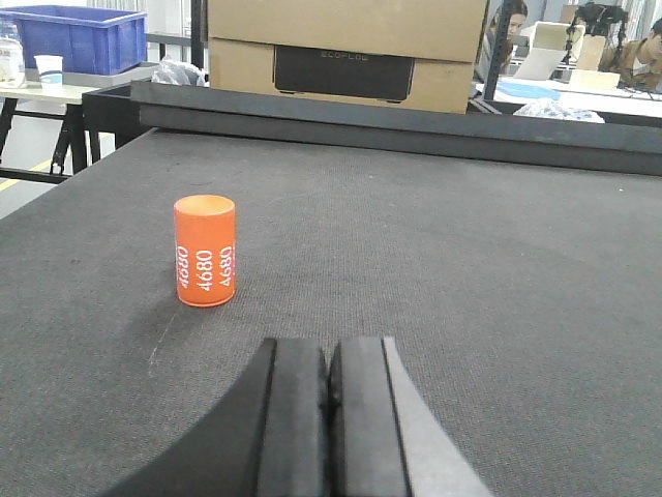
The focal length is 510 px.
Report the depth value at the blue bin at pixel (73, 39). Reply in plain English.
From where the picture was taken, the blue bin at pixel (73, 39) is about 56.0 inches away.
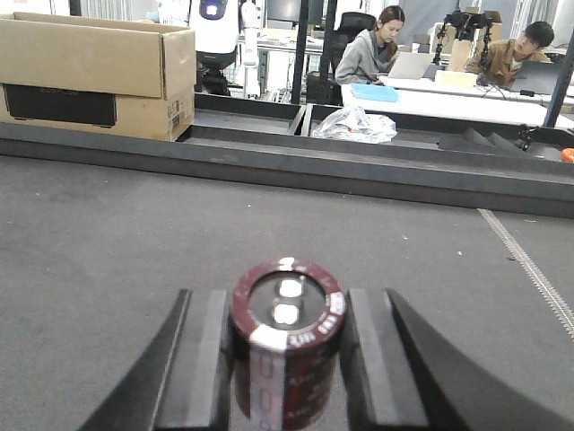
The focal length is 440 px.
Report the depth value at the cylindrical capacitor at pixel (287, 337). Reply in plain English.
From where the picture was taken, the cylindrical capacitor at pixel (287, 337) is about 3.8 inches away.
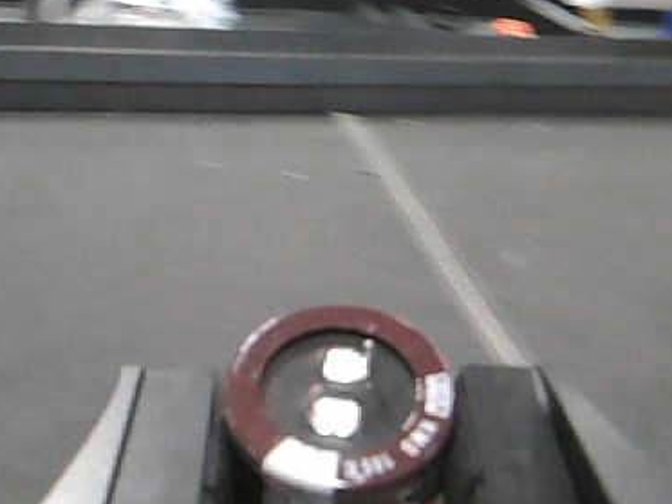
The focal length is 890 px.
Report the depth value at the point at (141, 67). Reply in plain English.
From where the picture was taken, the point at (141, 67) is about 40.2 inches away.
